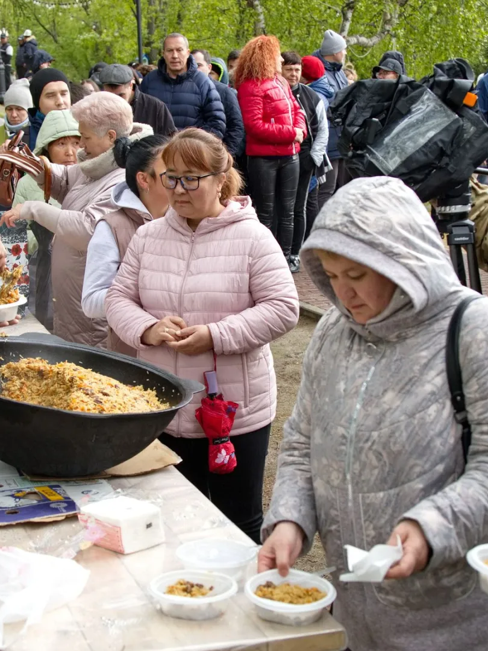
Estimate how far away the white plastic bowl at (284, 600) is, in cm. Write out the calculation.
Edges: (244, 592), (336, 592)
Physical span ≈ 19.2 cm
Span in the image = 336 - 244 = 92 px
Focal length ≈ 1000 px
Distance from the camera = focal length * physical span / span in the image = 1000 * 19.2 / 92 = 208.7 cm
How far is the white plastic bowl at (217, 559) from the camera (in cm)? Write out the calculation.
Edges: (178, 546), (253, 563)
Physical span ≈ 18.0 cm
Span in the image = sqrt((253 - 178)^2 + (563 - 546)^2) = 77 px
Distance from the camera = focal length * physical span / span in the image = 1000 * 18.0 / 77 = 233.8 cm
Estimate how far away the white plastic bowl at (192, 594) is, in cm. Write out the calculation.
Edges: (148, 586), (235, 594)
Physical span ≈ 18.5 cm
Span in the image = sqrt((235 - 148)^2 + (594 - 586)^2) = 87 px
Distance from the camera = focal length * physical span / span in the image = 1000 * 18.5 / 87 = 212.6 cm
